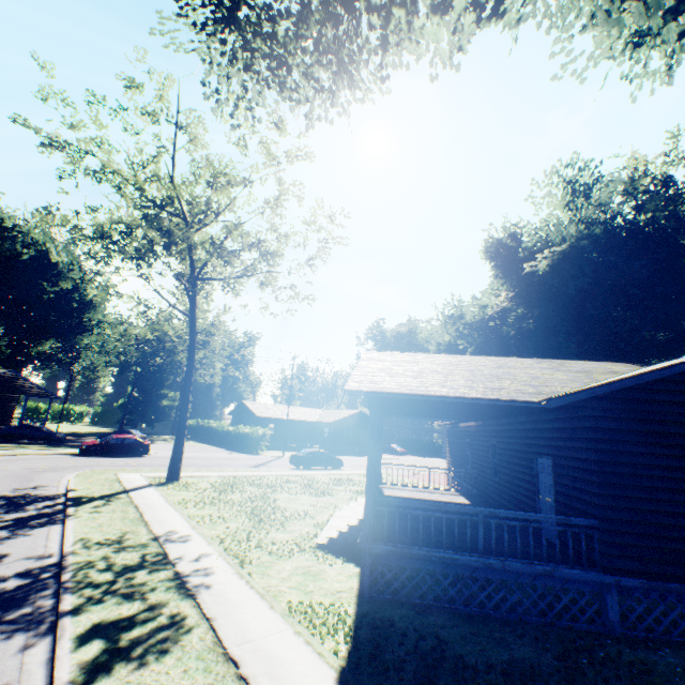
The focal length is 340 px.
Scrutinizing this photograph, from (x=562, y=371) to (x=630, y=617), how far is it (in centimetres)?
608

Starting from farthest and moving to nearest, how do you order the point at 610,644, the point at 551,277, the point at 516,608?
1. the point at 551,277
2. the point at 516,608
3. the point at 610,644

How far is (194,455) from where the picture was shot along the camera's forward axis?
3259 centimetres

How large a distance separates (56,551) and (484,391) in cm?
1144

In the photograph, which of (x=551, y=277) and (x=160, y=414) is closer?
(x=551, y=277)

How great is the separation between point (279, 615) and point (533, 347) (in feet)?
69.4

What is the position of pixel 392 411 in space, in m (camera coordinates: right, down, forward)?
(2.25, 3.12, 15.47)

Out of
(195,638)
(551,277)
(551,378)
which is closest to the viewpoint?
(195,638)

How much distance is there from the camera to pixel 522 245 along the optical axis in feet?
81.4

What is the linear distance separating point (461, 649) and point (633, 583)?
153 inches

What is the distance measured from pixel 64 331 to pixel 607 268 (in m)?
78.0

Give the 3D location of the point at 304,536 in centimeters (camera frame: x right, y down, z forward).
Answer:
(-126, 644, 1136)

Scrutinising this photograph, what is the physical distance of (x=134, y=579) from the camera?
7312 mm

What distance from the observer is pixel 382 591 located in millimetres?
7785

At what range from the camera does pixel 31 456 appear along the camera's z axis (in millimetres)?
24078

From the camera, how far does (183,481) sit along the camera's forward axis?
19422 millimetres

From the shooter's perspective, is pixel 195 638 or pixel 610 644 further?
pixel 610 644

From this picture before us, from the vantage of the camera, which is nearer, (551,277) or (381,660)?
(381,660)

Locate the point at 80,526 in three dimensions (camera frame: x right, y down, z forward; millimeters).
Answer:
(-7921, 5556, 10367)

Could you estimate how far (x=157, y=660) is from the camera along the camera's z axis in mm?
4953

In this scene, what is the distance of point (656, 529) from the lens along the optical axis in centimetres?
712

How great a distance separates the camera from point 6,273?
47906 millimetres

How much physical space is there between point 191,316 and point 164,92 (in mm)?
10824
